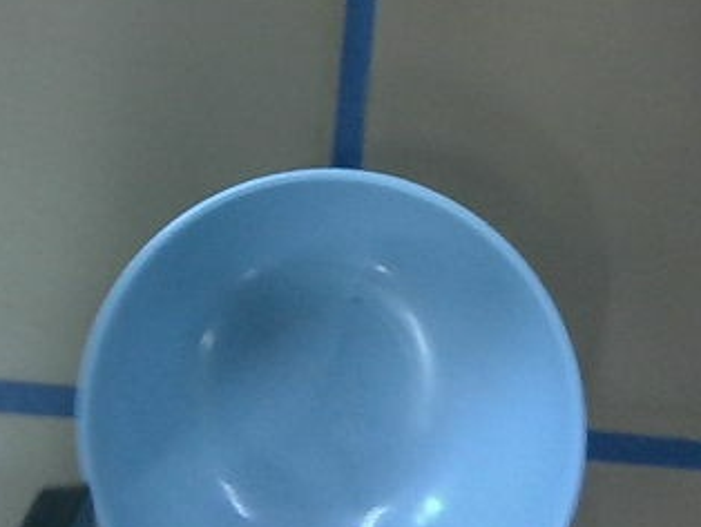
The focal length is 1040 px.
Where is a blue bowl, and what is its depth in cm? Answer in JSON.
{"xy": [333, 391], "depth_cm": 32.3}
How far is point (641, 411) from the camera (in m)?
0.34
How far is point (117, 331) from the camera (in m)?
0.28
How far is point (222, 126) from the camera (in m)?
0.33
